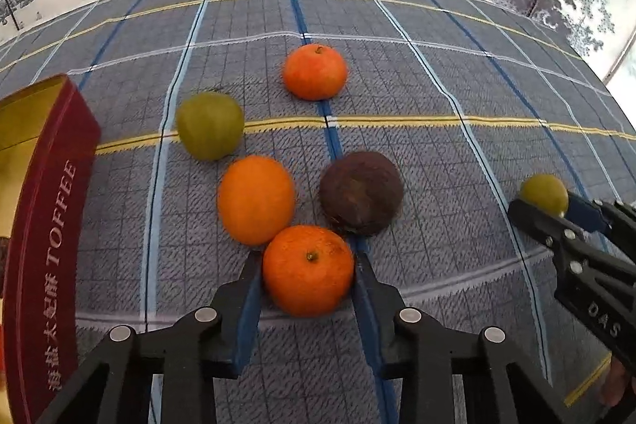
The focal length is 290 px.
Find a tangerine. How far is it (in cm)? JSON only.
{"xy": [315, 71], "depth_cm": 16.6}
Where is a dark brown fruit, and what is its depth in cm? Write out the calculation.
Position in the image: (362, 192)
Edge pixels: (353, 235), (368, 151)
Span in pixels = sqrt((368 - 353)^2 + (235 - 151)^2) = 85 px
True span ≈ 3.8 cm
Distance = focal length * true span / span in pixels = 290 * 3.8 / 85 = 13.0 cm
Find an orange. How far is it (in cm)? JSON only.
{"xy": [256, 199], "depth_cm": 11.6}
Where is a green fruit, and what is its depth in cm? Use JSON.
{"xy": [210, 125], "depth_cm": 13.6}
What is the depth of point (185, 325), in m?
0.071
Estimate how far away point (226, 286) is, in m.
0.093
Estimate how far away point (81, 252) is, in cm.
12.0
